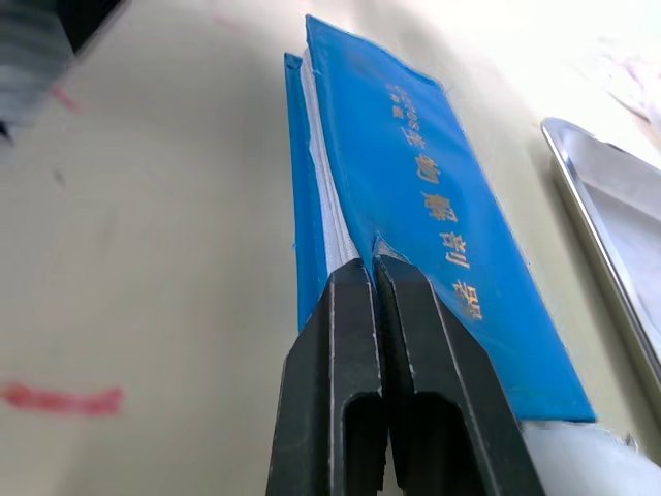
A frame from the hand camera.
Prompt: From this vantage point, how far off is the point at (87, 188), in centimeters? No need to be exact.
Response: 11cm.

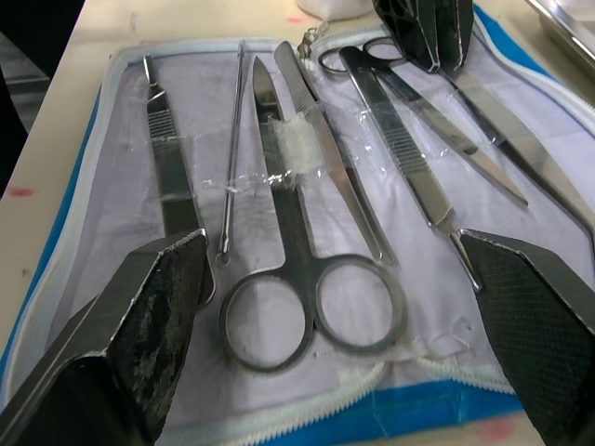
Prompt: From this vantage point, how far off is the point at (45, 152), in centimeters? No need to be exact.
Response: 12cm.

